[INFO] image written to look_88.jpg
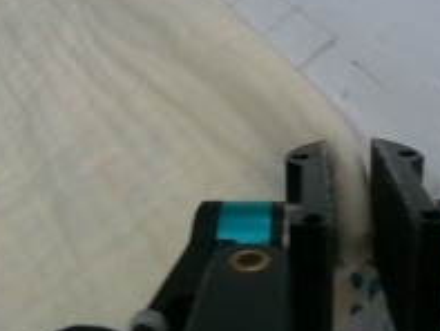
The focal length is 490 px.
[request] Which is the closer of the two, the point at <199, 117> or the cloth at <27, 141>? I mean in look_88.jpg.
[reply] The point at <199, 117>
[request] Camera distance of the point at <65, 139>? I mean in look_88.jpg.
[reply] 6.4 inches
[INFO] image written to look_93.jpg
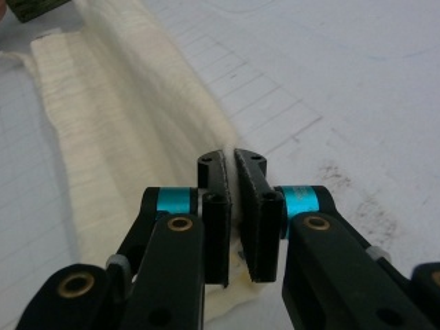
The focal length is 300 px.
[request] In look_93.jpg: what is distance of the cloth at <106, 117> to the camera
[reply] 8.7 inches
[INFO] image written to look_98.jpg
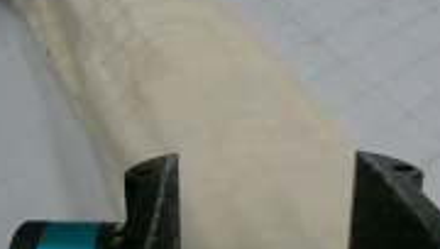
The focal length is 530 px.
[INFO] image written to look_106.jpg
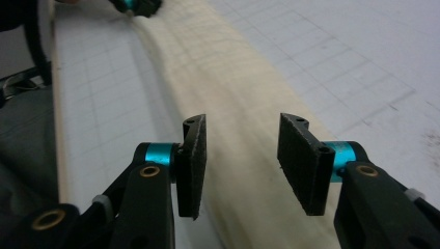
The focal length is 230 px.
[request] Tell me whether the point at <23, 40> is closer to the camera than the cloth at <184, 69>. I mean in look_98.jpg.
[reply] No
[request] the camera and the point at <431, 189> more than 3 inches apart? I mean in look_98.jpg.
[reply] Yes
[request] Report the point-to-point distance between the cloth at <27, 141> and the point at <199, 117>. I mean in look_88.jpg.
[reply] 2.5 inches
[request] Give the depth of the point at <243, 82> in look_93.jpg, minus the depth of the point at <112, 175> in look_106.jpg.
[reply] 2.7 inches
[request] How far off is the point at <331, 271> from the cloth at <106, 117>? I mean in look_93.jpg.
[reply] 8.0 inches
